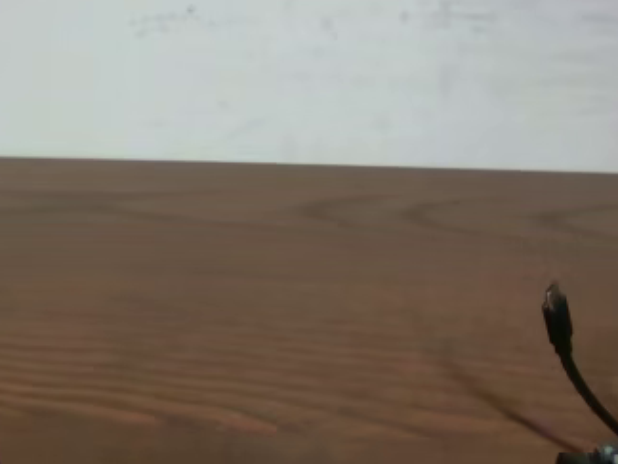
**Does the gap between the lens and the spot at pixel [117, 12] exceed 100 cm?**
No.

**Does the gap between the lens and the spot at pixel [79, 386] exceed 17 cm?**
Yes.

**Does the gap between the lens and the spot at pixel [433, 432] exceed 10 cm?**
Yes.

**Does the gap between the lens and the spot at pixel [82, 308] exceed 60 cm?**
No.

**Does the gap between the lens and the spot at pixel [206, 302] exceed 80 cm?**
No.

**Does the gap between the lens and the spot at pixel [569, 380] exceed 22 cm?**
Yes.

